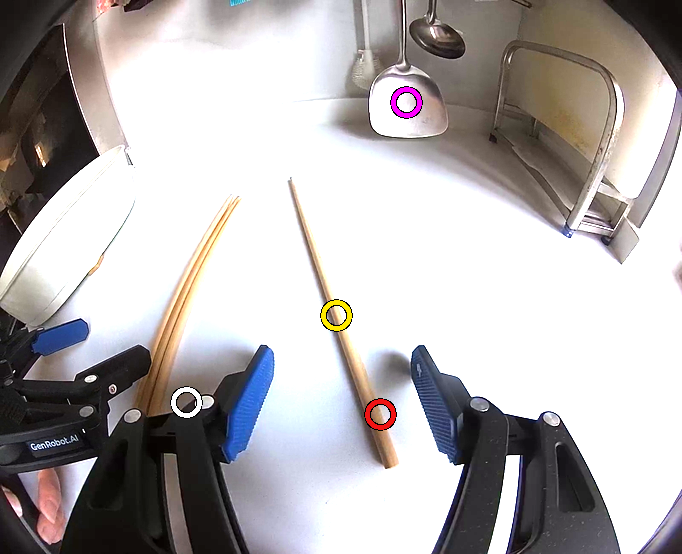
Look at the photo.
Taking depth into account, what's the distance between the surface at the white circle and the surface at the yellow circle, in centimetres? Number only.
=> 10
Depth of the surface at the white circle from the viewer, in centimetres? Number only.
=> 11
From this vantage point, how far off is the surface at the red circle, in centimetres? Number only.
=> 11
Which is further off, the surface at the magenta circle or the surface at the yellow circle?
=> surface at the magenta circle
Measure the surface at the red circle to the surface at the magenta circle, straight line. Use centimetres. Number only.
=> 30
